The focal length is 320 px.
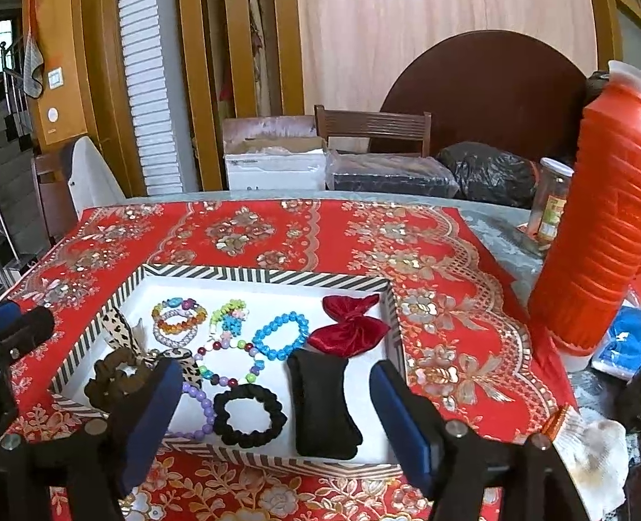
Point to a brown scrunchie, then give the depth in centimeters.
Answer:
(117, 381), 23.4 centimeters

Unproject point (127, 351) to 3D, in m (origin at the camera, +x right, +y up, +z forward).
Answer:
(-0.188, -0.089, 0.261)

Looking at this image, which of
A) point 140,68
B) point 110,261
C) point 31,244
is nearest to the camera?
point 110,261

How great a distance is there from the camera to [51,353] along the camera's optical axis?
0.28 meters

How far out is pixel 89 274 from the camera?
0.43 metres

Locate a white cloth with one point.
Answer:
[593, 449]

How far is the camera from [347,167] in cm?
78.4

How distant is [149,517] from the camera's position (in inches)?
6.14

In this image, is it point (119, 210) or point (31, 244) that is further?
point (31, 244)

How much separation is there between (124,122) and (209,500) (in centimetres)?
133.6

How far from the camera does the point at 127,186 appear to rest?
1.15m

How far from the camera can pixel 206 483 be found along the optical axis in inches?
7.57

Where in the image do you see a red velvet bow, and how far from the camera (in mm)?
[347, 324], 327 mm

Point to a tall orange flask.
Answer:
[598,216]

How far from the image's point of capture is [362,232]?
55.1 centimetres

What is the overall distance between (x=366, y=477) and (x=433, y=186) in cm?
69.1

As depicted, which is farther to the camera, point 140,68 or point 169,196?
point 140,68

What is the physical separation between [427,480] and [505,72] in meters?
1.37

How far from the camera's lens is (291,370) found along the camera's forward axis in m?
0.28

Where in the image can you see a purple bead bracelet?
(205, 407)

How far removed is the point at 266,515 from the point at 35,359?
1.125 ft

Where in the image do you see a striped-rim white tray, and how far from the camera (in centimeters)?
(267, 276), 38.2 centimeters

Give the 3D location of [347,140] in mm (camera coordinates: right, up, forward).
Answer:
(117, 478, 1207)
